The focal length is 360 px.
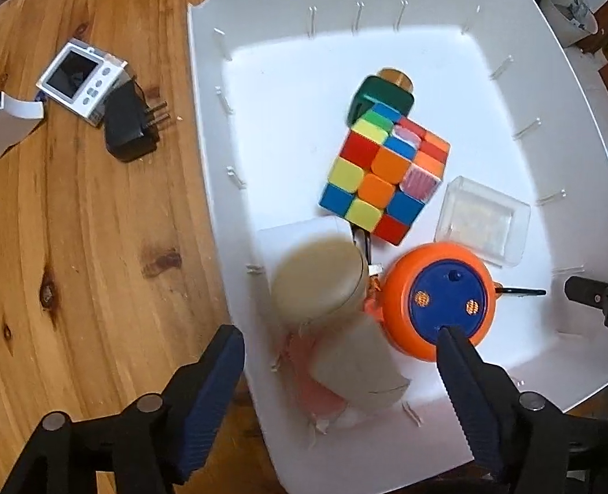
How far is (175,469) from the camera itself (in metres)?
0.065

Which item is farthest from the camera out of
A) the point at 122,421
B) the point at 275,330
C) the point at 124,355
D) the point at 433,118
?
the point at 433,118

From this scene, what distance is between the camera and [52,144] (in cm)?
24.8

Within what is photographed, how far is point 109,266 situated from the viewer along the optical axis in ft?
0.778

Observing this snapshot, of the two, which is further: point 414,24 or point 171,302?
point 414,24

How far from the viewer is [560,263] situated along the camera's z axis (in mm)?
229

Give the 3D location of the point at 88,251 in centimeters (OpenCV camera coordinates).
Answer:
(-16.6, 0.4, 23.8)

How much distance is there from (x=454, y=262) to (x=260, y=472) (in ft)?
0.663

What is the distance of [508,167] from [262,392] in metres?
0.245

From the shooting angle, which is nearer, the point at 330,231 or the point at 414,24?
the point at 330,231

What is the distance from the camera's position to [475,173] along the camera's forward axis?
0.815ft

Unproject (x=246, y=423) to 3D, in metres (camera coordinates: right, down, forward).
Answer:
(-0.043, 0.124, 0.226)

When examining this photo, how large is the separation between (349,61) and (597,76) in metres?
1.558

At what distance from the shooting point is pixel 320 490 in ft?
0.480

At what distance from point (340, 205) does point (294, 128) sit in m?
0.084

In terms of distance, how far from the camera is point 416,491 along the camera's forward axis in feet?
0.723

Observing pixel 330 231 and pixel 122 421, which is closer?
pixel 122 421

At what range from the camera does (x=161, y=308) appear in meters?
0.235

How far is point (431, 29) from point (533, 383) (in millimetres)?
302

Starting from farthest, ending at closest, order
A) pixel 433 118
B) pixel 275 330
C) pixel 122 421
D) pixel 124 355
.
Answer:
pixel 433 118, pixel 124 355, pixel 275 330, pixel 122 421

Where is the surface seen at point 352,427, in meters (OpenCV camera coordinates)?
(0.030, 0.123, 0.218)

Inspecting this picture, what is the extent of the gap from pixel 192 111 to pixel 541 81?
26.8 cm

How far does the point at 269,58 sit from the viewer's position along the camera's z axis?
25.7cm
